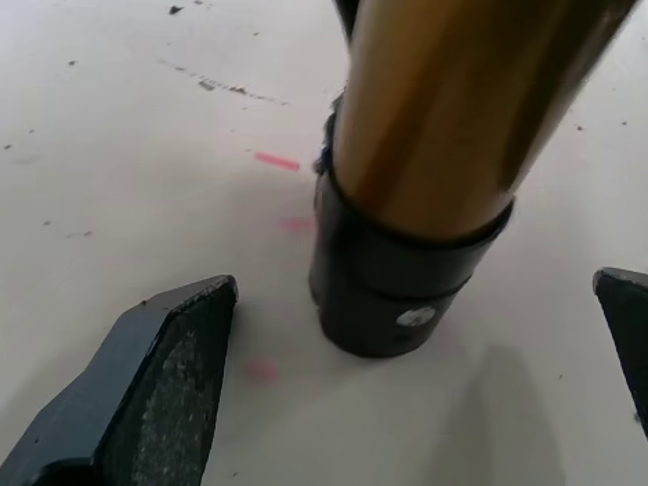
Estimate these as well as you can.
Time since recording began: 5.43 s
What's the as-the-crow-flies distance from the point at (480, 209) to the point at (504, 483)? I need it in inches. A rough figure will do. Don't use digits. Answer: Two inches.
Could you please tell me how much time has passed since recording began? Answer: 5.43 s
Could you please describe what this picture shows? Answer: A shiny golden-brown cylinder with a black end is over a whitish surface with pink marks and dark specks, between two dark gripper jaws.
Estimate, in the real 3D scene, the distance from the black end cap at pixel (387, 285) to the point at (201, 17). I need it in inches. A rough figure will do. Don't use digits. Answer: Four inches.
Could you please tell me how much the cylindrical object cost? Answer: I'm afraid the photo can't tell us what it cost.
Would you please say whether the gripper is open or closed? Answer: The gripper is open, with its two jaws spread apart.
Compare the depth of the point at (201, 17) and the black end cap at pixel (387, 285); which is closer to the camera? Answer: The black end cap at pixel (387, 285).
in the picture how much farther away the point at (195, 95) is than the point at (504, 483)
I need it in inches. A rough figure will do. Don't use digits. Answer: Two inches.
